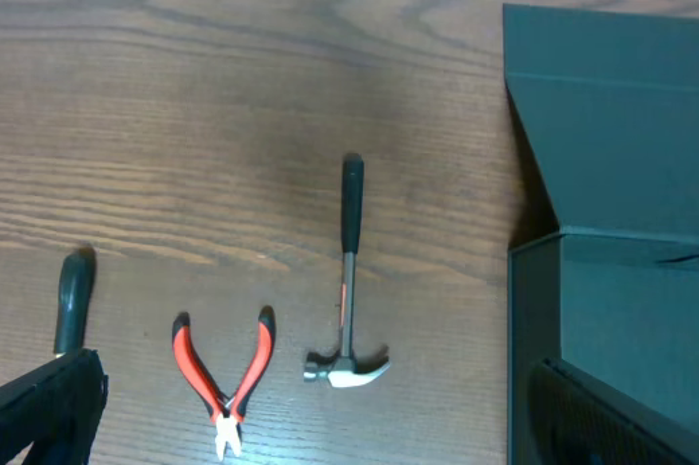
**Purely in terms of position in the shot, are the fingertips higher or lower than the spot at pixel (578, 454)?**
higher

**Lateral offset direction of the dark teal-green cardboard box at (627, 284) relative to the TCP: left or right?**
right

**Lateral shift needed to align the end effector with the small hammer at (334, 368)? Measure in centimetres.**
right by 1.3 cm

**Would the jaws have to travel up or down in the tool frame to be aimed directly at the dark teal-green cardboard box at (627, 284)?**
down

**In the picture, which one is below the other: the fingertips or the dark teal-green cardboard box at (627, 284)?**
the fingertips

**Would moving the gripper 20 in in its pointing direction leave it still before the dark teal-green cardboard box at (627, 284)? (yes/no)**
no

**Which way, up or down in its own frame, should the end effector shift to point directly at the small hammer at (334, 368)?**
down

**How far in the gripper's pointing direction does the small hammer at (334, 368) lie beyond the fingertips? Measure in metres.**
0.177 m

